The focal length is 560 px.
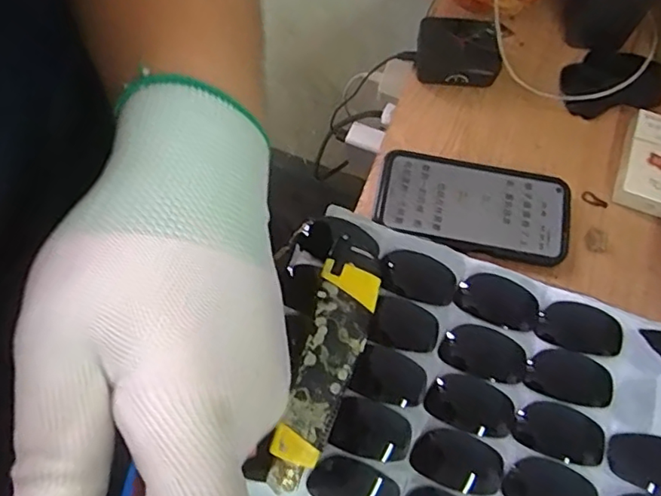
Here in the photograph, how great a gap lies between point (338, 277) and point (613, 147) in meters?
0.323

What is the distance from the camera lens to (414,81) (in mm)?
544

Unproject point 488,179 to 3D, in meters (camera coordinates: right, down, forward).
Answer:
(0.138, -0.060, 0.491)

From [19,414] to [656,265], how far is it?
48.9 centimetres

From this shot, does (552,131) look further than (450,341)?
Yes

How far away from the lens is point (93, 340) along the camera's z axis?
147 mm

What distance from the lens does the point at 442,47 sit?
0.533m

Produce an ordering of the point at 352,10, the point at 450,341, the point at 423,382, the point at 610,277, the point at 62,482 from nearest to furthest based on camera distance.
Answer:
the point at 62,482 → the point at 423,382 → the point at 450,341 → the point at 610,277 → the point at 352,10

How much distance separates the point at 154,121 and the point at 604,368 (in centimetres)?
31.9

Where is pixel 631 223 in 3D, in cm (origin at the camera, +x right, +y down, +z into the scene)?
(26.7, -2.2, 49.5)

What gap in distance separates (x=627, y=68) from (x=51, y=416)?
0.583 metres

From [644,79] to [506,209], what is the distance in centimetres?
20.3

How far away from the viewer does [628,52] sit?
0.547 m

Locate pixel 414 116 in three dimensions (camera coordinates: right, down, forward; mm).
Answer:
(79, -123, 528)

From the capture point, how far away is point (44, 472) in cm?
14.4

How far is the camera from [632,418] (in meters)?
0.356

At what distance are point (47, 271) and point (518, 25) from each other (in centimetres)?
53.9

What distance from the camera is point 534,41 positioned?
56.8cm

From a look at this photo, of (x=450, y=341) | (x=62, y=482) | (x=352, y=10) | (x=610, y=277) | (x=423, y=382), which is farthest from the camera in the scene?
(x=352, y=10)

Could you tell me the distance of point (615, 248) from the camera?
487mm

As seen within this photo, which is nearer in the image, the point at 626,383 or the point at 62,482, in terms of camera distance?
the point at 62,482

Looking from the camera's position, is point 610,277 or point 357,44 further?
point 357,44

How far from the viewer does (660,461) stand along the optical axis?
359 millimetres
